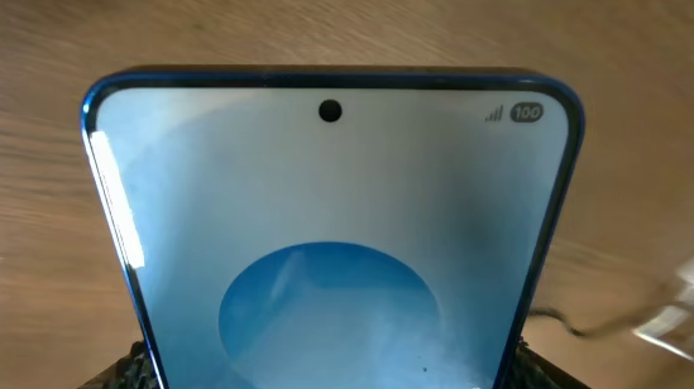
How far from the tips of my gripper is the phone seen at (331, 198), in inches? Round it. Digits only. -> 2
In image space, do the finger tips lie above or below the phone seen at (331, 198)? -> below
